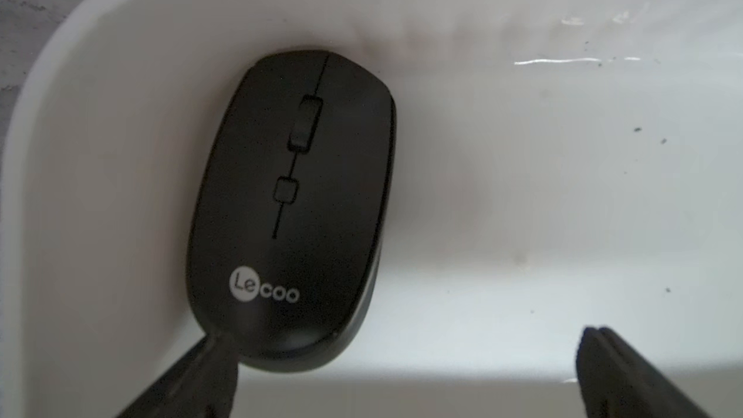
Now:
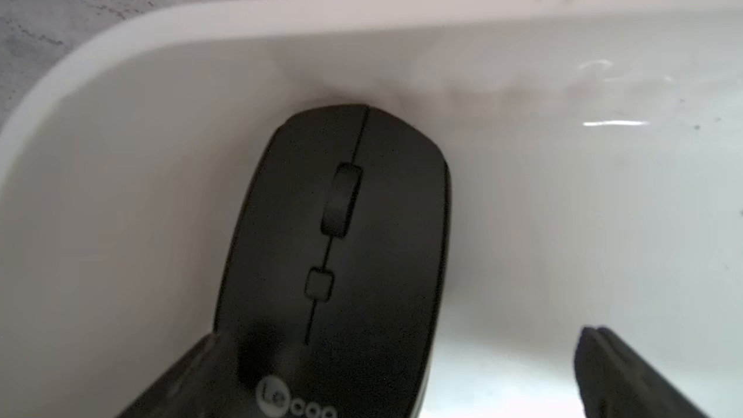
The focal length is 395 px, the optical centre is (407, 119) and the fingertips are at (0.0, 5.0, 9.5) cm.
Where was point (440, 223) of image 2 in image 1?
[387, 143]
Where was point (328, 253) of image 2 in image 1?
[293, 166]
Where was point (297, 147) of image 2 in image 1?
[266, 82]
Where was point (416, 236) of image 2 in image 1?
[367, 154]
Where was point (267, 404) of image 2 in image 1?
[239, 291]
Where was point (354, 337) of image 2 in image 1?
[314, 233]
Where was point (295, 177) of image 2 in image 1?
[266, 107]
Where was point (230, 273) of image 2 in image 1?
[206, 185]
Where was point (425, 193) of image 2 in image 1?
[376, 118]
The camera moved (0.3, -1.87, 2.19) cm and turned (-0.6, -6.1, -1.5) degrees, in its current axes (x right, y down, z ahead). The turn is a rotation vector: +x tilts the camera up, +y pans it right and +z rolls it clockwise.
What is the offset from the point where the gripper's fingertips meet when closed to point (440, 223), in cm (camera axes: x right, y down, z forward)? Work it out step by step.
Match in image 1: (387, 143)
Lens distortion: small
Corrected for the turn = (387, 143) rotated by (0.6, 6.1, 1.5) degrees = (429, 139)
Disparity in y = 139 - 223 = -84 px
Pixels from centre = 139 - 119 = 20 px
Depth = (focal length · move down - pixels from centre · move ahead) / disparity = (395 · (-1.87) - 20 · 2.19) / (-84) = (-738.65 - 43.8) / (-84) = -782.45 / (-84) = 9.3 cm
Right of the camera ≈ 0.8 cm
Down from the camera ≈ 2.3 cm
From the fingertips = (right, down, depth) - fingertips = (0.8, 2.3, 9.3) - (0.0, 5.0, 9.5) = (0.8, -2.7, -0.2) cm
Between the fingers? no
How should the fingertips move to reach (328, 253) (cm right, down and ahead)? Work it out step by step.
Match in image 1: (293, 166)
Lens distortion: small
Corrected for the turn = (293, 166) rotated by (0.6, 6.1, 1.5) degrees = (336, 158)
Disparity in y = 158 - 253 = -95 px
Pixels from centre = 158 - 119 = 39 px
Depth = (focal length · move down - pixels from centre · move ahead) / disparity = (395 · (-1.87) - 39 · 2.19) / (-95) = (-738.65 - 85.41) / (-95) = -824.06 / (-95) = 8.7 cm
Right of the camera = (x - centre x) · depth / focal length = (328 - 407) · 8.7 / 395 = -1.7 cm
Down from the camera = (y - centre y) · depth / focal length = (253 - 119) · 8.7 / 395 = 3.0 cm
From the fingertips = (right, down, depth) - fingertips = (-1.7, 3.0, 8.7) - (0.0, 5.0, 9.5) = (-1.7, -2.0, -0.8) cm
Between the fingers? no
